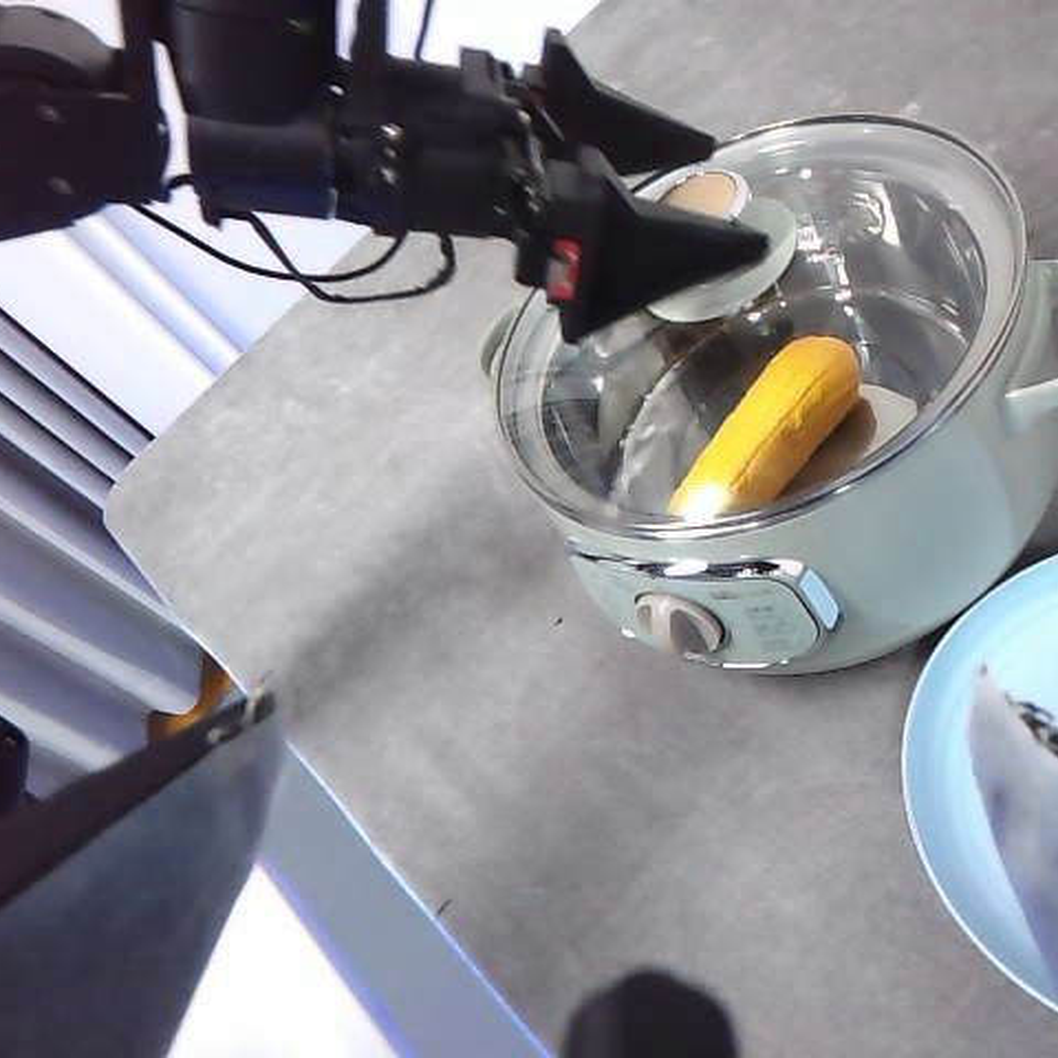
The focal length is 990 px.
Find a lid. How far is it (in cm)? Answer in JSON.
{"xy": [893, 230], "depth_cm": 47.3}
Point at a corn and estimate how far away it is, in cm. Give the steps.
Position in the image: (801, 395)
Opposite edges: (735, 408), (804, 463)
Apparent size = √((804 − 735)² + (463 − 408)²) = 88 px
True size ≈ 4.3 cm
Depth = focal length × true size ÷ apparent size = 990 × 4.3 ÷ 88 = 48.4 cm
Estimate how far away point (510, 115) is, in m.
0.346
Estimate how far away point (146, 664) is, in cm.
164.8
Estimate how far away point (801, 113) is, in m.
0.744
